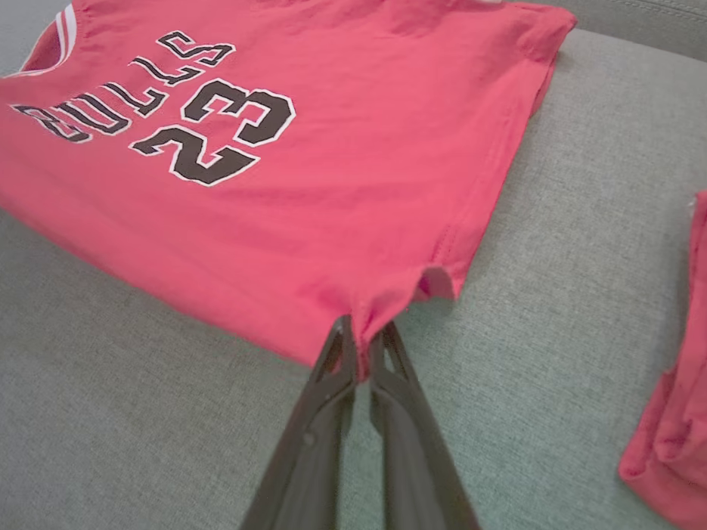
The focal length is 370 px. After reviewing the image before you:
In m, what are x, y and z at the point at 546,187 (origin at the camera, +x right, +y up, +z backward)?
(0.106, 0.043, -0.206)

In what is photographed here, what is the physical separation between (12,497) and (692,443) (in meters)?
0.31

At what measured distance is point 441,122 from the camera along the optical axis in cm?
23.3

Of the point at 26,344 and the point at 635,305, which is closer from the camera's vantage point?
the point at 635,305

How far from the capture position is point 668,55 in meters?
0.27

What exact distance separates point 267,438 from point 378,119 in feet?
0.64

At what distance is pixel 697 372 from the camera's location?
0.13 m

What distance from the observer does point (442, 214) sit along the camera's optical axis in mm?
195

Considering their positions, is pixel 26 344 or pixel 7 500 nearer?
pixel 7 500

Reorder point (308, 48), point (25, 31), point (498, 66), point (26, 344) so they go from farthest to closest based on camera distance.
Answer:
1. point (25, 31)
2. point (308, 48)
3. point (498, 66)
4. point (26, 344)

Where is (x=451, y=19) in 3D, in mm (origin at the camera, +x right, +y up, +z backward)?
(69, 173, -273)

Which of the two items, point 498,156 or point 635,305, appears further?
point 498,156

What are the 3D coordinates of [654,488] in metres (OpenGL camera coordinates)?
(0.117, -0.087, -0.132)

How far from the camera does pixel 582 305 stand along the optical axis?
0.571 ft

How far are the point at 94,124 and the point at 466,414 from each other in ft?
0.97

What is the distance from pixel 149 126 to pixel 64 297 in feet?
0.41

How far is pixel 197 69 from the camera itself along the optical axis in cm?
28.5

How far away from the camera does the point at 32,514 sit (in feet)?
0.57

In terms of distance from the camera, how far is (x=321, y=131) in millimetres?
238

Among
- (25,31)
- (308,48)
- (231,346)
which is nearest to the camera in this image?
(231,346)

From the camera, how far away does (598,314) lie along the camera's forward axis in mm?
171

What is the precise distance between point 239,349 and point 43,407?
117mm

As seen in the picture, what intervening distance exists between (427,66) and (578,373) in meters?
0.21
